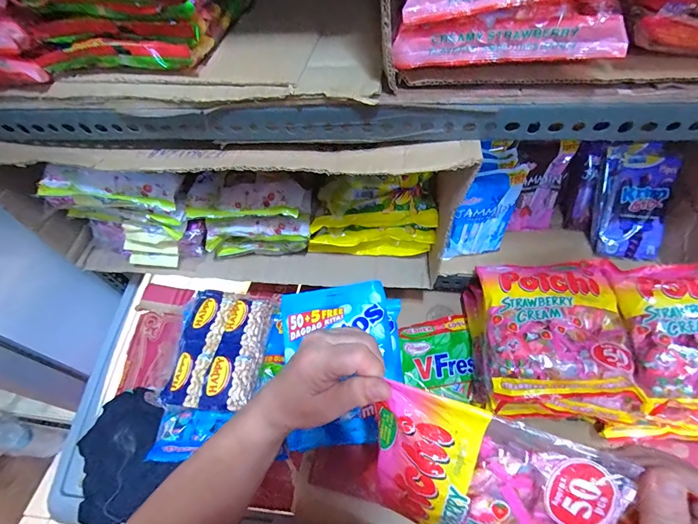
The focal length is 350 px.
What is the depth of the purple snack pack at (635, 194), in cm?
49.4
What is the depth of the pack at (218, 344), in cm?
45.4
